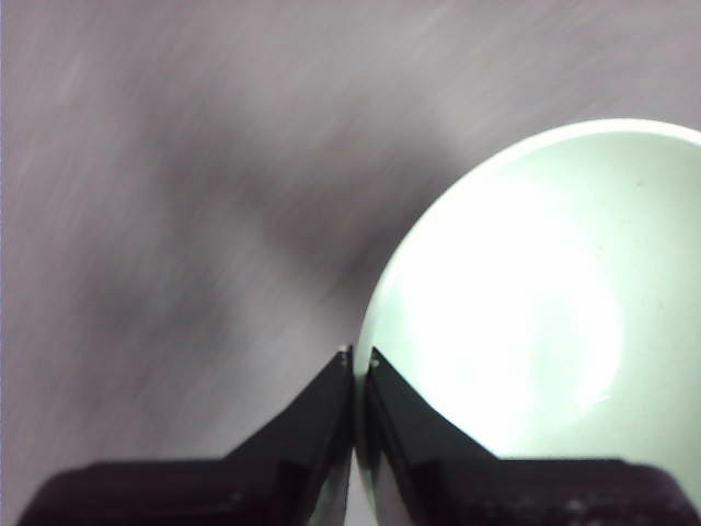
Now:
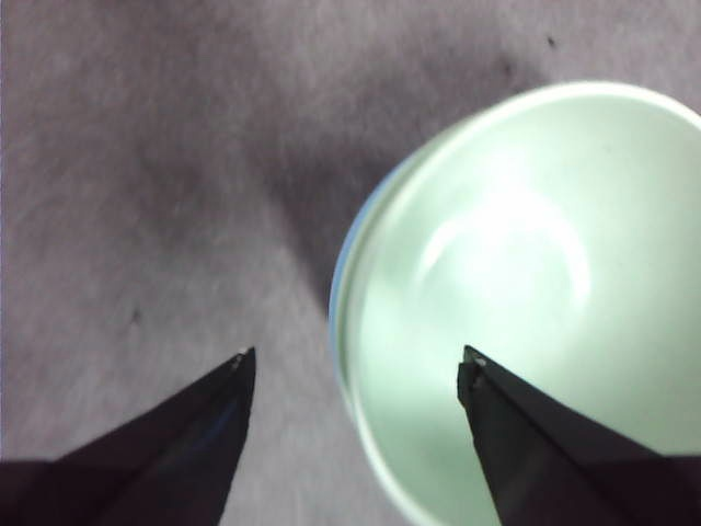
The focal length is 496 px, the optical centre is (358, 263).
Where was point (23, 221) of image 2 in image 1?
[276, 221]
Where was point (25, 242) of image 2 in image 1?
[274, 233]
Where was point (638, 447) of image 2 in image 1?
on the gripper
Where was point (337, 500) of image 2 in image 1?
hidden
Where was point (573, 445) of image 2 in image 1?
on the gripper
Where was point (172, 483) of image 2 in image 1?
on the gripper
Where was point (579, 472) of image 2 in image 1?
on the gripper
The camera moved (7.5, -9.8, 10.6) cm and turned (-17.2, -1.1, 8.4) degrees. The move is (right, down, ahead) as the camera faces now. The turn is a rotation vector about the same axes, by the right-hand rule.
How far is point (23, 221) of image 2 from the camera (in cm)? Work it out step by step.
In image 1: (276, 221)
Lens distortion: small
Without the rotation = (276, 221) rotated by (17.2, 1.1, -8.4) degrees = (263, 76)
Parallax in x = 263 − 23 = 240 px
Pixels from centre = 263 − 358 = -95 px
Depth = (focal length × move right − pixels from centre × move ahead) / parallax = (496 × 7.5 − (-95) × 10.6) / 240 = (3720 − (-1007)) / 240 = 4727 / 240 = 19.7 cm
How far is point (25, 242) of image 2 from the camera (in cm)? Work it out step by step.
In image 1: (274, 233)
Lens distortion: small
Without the rotation = (274, 233) rotated by (17.2, 1.1, -8.4) degrees = (264, 90)
Parallax in x = 264 − 25 = 239 px
Pixels from centre = 264 − 358 = -94 px
Depth = (focal length × move right − pixels from centre × move ahead) / parallax = (496 × 7.5 − (-94) × 10.6) / 239 = (3720 − (-996.4)) / 239 = 4716.4 / 239 = 19.7 cm
